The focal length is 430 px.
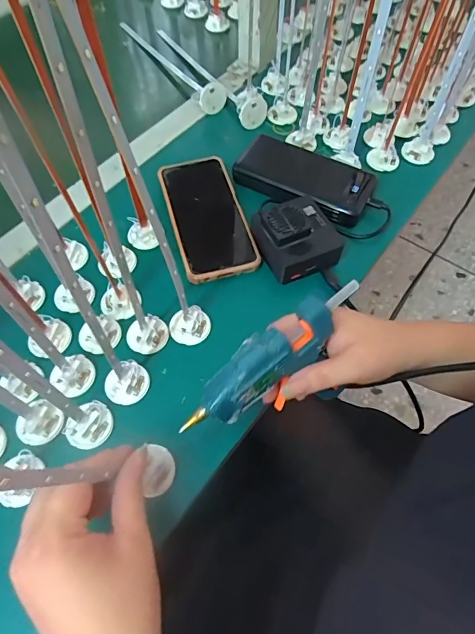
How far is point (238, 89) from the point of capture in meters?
0.589

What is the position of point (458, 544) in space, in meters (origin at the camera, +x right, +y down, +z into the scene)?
(0.099, 0.102, 0.191)

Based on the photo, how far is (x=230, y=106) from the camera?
0.574 metres

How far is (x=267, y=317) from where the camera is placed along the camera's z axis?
436 millimetres

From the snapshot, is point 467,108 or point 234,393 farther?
point 467,108

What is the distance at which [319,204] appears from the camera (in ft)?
1.544

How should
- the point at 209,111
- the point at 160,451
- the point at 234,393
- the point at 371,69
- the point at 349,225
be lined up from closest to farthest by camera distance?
the point at 234,393, the point at 160,451, the point at 371,69, the point at 349,225, the point at 209,111

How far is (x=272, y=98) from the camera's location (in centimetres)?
57.9

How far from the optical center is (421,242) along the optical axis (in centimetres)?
137.9

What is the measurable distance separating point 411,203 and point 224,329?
0.858ft

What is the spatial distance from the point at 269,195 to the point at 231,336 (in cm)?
18.0

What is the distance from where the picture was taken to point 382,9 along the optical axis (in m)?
0.366

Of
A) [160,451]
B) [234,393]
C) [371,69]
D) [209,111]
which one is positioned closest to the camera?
[234,393]

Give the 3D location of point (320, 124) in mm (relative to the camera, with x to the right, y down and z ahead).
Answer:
(106, -247, 549)

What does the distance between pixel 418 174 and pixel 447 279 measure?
0.897 meters

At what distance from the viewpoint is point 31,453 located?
0.360 meters

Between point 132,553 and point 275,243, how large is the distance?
29.3cm

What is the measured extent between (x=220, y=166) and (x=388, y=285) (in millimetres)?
923

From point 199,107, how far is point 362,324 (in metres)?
0.389

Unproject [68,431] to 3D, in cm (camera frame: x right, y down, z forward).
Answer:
(-14.0, 9.4, 35.4)

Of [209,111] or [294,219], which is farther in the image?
[209,111]

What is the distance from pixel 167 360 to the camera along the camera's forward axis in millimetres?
399

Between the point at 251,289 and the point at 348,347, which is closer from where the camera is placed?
the point at 348,347
